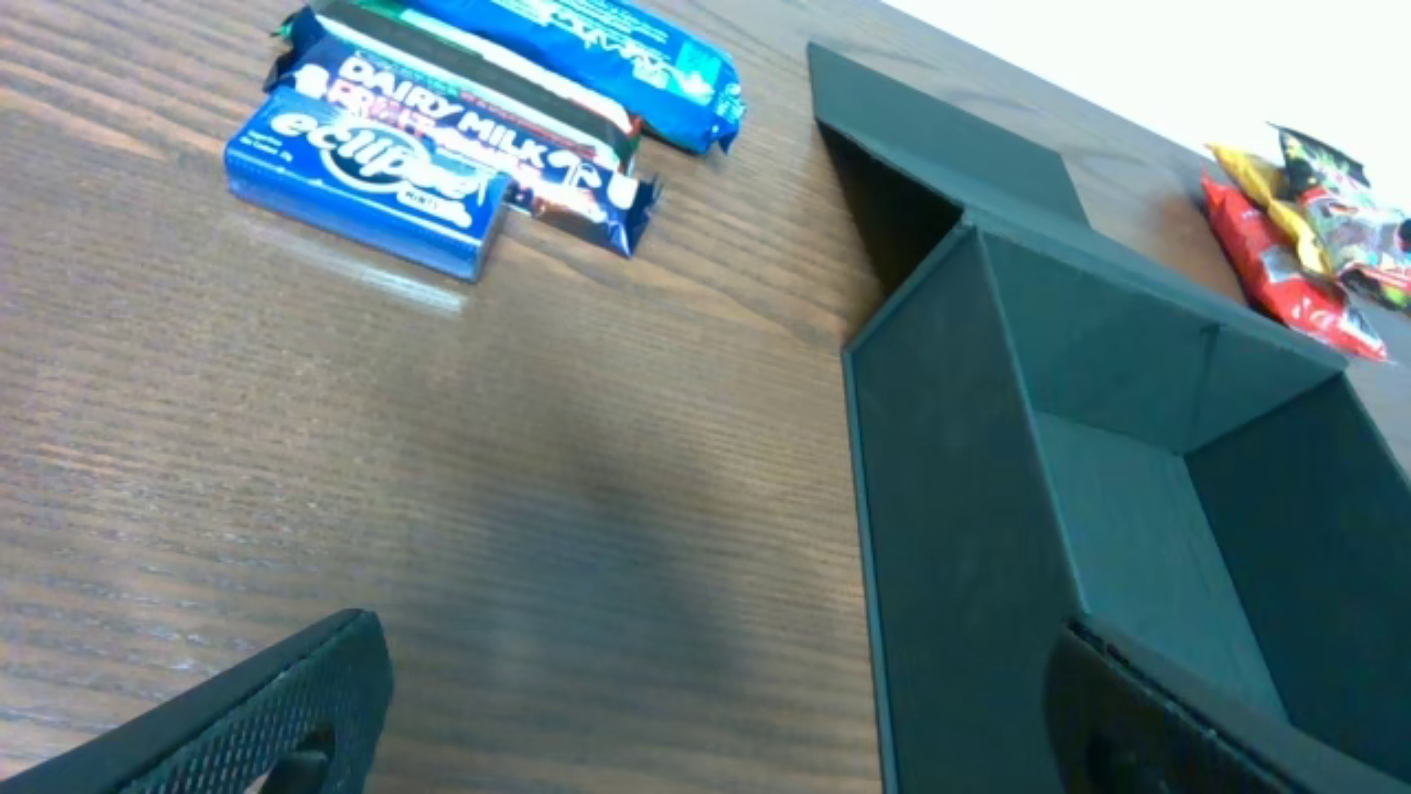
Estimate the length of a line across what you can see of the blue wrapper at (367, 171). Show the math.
Real size ~ 4.0 cm
Edges: (344, 234), (385, 125)
Size in pixels = sqrt((385 - 344)**2 + (234 - 125)**2) = 116 px
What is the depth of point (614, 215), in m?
0.272
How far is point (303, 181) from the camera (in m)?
0.217
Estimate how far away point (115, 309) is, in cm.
19.3
